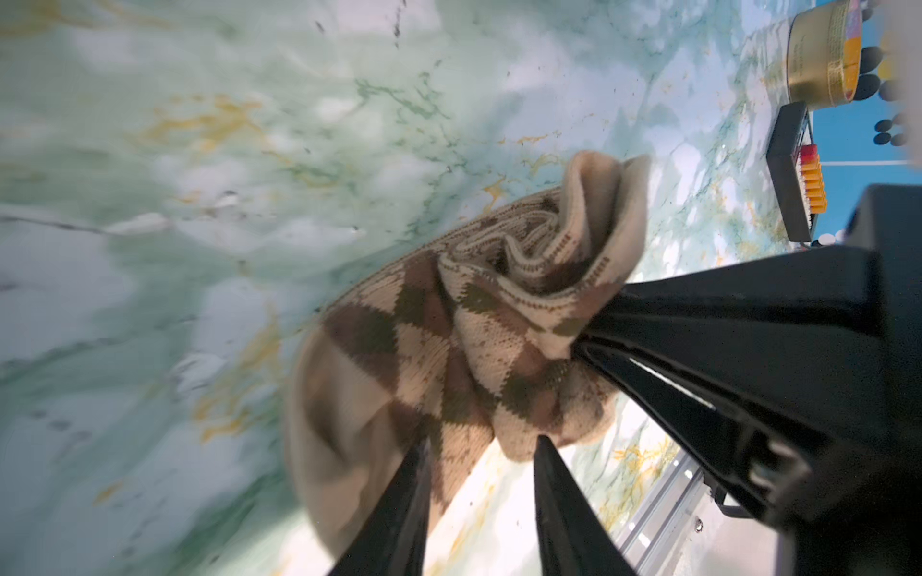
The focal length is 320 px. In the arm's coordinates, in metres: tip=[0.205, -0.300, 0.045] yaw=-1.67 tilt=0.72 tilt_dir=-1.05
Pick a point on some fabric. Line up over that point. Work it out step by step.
Fabric: at (437, 353)
Going straight down, the gripper lands at: (439, 419)
Offset right in the picture: about 0.000 m
Offset up in the picture: about 0.022 m
Picture right, in the arm's axes = (cos(yaw), sin(yaw)) = (cos(-1.67), sin(-1.67)) = (-0.099, -0.995)
Picture up, in the arm's axes = (-sin(yaw), cos(yaw)) = (0.995, -0.099)
Move = offset right * picture right + offset up * picture up = 0.000 * (-0.099, -0.995) + 0.022 * (0.995, -0.099) = (0.022, -0.002) m
New position = tip + move = (0.205, -0.300) + (0.022, -0.002) = (0.227, -0.302) m
Length of the move = sqrt(0.022^2 + (-0.002)^2) = 0.022 m
Lined up to begin with (within 0.02 m)? 0.022 >= 0.02, so no
